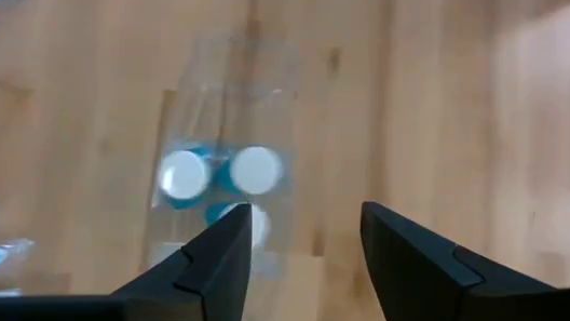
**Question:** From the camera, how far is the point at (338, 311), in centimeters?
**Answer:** 25.0 centimeters

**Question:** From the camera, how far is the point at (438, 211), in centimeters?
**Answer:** 27.5 centimeters

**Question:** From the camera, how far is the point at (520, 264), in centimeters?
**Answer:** 28.3 centimeters

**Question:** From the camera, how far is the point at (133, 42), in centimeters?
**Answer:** 24.6 centimeters

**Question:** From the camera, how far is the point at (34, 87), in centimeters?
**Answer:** 23.2 centimeters

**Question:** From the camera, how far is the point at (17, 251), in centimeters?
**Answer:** 21.9 centimeters

